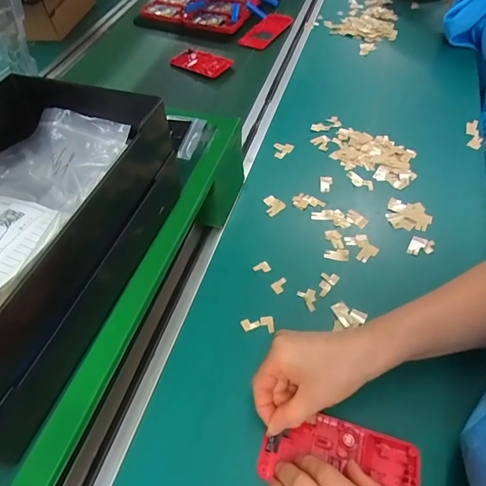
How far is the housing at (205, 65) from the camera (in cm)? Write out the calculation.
Edge pixels: (170, 61), (233, 63)
Real size ≈ 12.5 cm
Apparent size = √((233 − 170)² + (63 − 61)²) = 63 px
Focal length ≈ 390 px
Distance = focal length × real size / apparent size = 390 × 12.5 / 63 = 77.4 cm
